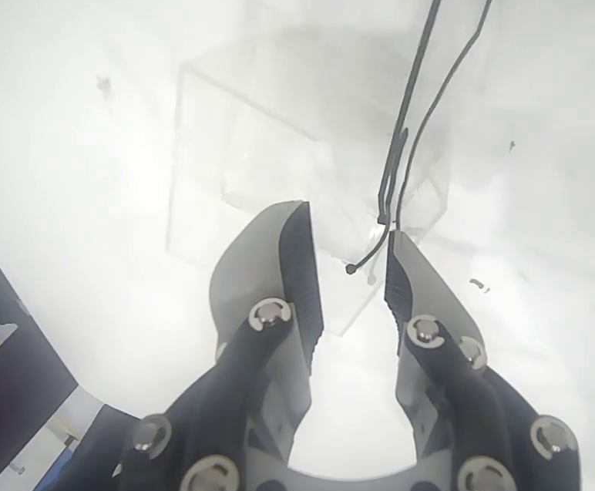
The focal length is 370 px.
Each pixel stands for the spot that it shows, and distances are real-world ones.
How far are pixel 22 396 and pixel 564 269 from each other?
6.393ft

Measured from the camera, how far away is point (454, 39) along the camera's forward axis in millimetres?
116

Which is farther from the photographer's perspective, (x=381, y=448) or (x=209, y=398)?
(x=381, y=448)

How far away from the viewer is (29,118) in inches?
8.80

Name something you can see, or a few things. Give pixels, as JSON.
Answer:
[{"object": "clear box", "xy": [235, 143]}]

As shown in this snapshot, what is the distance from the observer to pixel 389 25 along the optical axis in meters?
0.121

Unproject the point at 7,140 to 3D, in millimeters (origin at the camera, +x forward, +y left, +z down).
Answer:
(244, 179, -65)

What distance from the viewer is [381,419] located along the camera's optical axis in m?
0.320

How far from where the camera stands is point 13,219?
0.306 meters

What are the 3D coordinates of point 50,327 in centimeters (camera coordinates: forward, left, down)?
(43.9, 27.2, 9.1)

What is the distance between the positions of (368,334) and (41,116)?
0.757 ft

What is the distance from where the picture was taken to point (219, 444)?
0.225ft

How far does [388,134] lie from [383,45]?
33mm

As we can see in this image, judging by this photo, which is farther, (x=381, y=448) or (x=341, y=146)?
(x=381, y=448)

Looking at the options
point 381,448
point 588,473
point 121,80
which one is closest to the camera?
point 121,80

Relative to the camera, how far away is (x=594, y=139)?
115 millimetres

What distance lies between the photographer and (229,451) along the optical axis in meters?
0.067

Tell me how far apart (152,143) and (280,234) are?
0.122m
